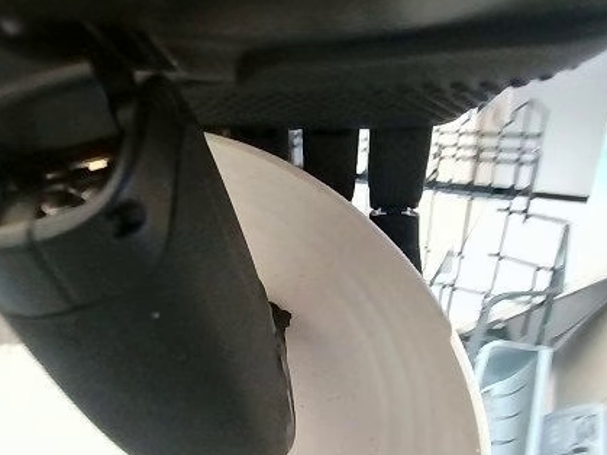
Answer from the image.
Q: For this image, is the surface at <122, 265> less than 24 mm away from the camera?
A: No
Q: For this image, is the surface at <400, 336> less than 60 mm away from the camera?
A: No
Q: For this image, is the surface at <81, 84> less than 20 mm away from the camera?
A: No
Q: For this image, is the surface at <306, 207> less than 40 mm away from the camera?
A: No
